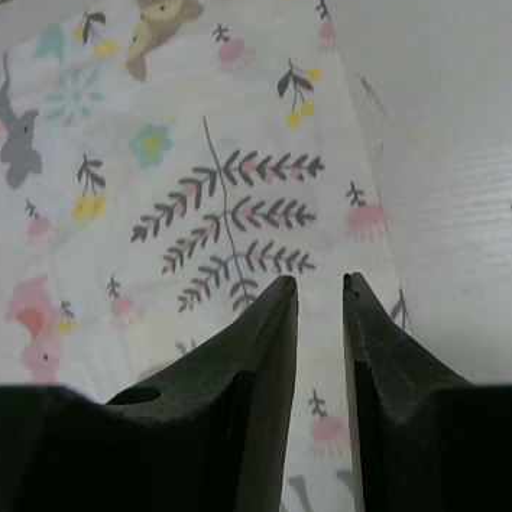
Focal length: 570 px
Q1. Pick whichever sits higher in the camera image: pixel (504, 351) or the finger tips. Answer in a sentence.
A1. In the camera image, the finger tips appear higher than pixel (504, 351).

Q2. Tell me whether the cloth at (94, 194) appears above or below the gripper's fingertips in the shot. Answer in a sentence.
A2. The cloth at (94, 194) appears above the gripper's fingertips in the shot.

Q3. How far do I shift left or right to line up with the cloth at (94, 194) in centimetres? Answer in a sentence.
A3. The lateral move that lines the hand up with the cloth is 13.2 cm to the left.

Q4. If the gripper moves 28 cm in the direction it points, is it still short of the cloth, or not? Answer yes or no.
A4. No

